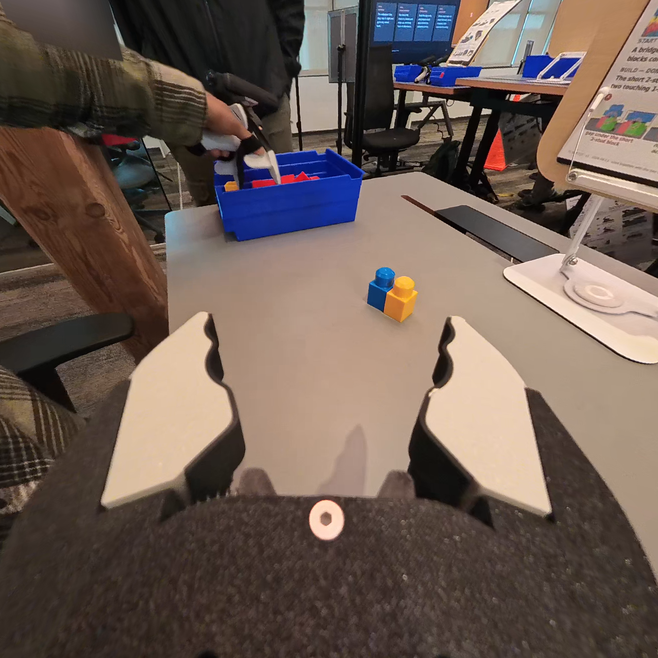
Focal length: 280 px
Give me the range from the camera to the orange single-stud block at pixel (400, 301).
14.7 inches.

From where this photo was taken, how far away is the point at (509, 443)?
2.6 inches.

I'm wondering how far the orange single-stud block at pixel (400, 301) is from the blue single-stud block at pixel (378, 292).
1.5 inches.

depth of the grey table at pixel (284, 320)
15.8 inches.

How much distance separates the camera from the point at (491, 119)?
82.1 inches.

